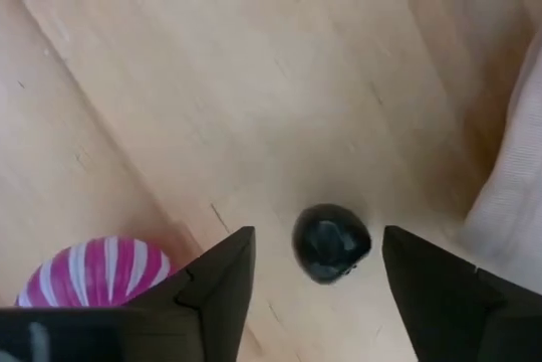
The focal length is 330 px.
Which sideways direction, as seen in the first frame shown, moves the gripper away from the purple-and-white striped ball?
right
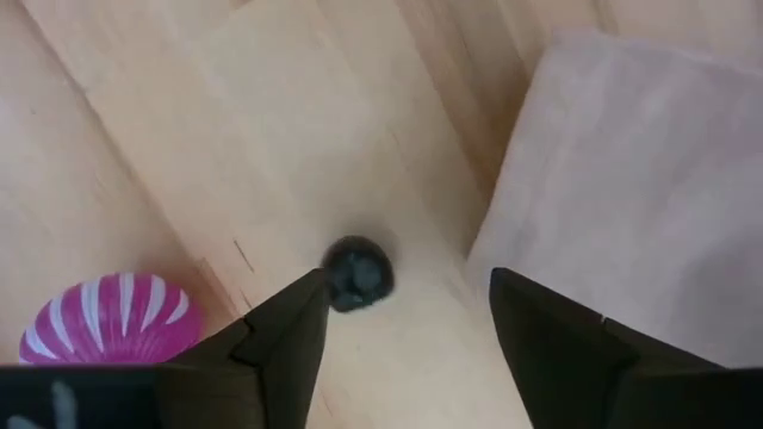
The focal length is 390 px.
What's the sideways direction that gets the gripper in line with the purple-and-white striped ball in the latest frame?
left
